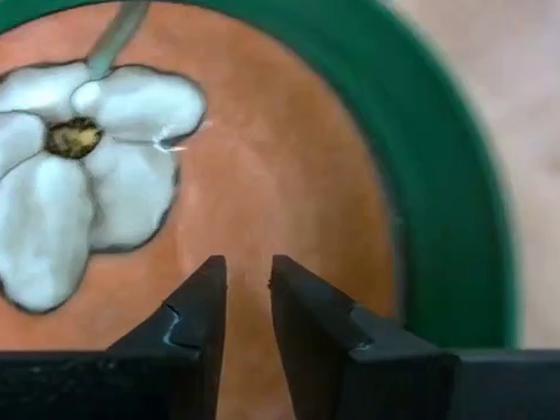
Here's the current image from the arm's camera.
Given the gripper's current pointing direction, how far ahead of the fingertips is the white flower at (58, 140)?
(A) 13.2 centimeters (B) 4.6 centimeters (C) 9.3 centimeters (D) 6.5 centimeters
(D)
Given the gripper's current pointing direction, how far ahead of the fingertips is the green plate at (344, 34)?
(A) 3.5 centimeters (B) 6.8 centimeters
(B)
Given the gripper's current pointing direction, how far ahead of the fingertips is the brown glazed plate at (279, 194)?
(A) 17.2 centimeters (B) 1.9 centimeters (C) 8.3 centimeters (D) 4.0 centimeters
(D)
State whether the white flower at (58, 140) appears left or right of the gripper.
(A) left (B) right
(A)
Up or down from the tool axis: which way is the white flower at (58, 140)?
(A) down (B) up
(B)
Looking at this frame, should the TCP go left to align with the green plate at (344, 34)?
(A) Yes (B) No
(B)
